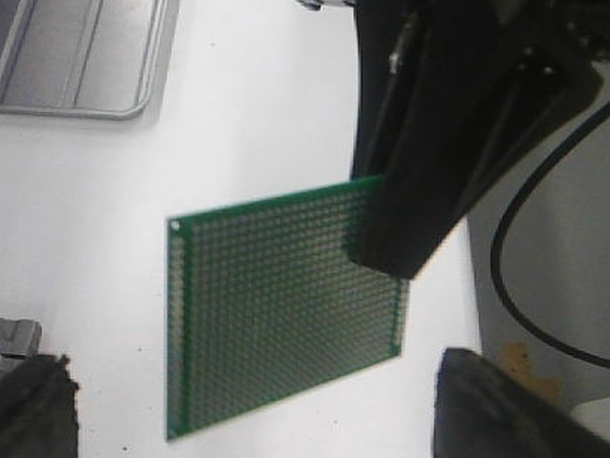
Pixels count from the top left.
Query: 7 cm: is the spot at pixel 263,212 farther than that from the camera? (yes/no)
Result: Yes.
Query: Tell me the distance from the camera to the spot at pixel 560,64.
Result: 17.7 cm.
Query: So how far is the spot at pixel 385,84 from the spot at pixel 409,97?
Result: 0.9 cm.
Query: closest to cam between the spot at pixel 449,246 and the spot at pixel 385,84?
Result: The spot at pixel 385,84.
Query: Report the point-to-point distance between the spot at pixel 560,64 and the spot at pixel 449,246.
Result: 22.7 cm.
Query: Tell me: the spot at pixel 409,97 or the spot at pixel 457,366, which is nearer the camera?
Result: The spot at pixel 457,366.
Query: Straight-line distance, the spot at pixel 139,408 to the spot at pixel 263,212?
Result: 21.6 cm.
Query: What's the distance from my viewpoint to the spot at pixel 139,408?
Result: 34.2 cm.
